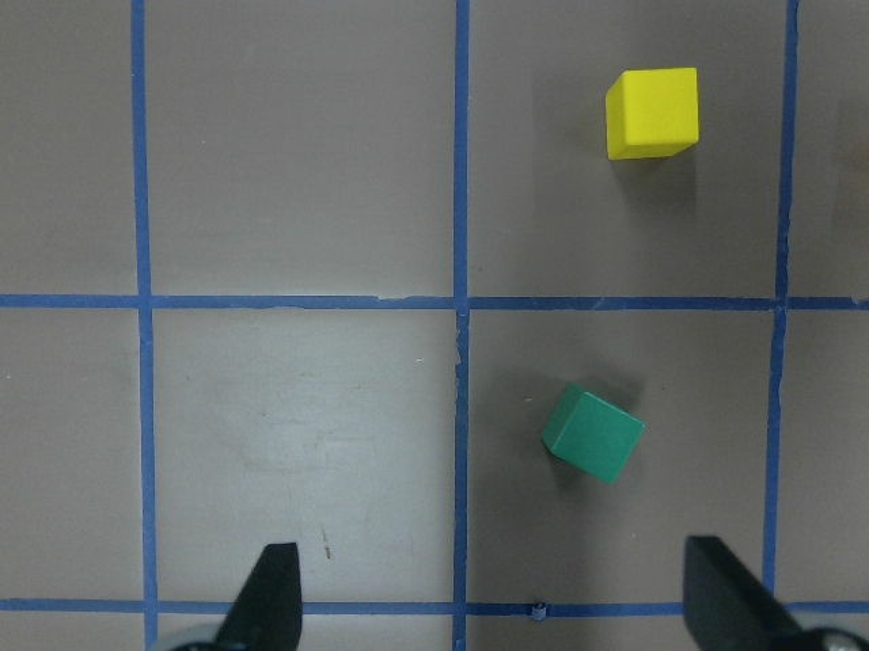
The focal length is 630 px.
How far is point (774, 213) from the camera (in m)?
0.471
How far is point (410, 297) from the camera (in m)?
0.474
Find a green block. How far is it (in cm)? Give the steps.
Location: (592, 431)
Opposite edges: (551, 412), (630, 455)
Size in pixels = √((630 − 551)² + (455 − 412)²) = 90 px
Actual size ≈ 6.4 cm
Distance = focal length × actual size ÷ size in pixels = 630 × 6.4 ÷ 90 = 44.8 cm
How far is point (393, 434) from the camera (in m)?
0.480
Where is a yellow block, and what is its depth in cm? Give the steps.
Location: (652, 113)
Opposite edges: (606, 115), (698, 112)
Size in pixels = √((698 − 606)² + (115 − 112)²) = 92 px
Actual size ≈ 6.2 cm
Distance = focal length × actual size ÷ size in pixels = 630 × 6.2 ÷ 92 = 42.5 cm
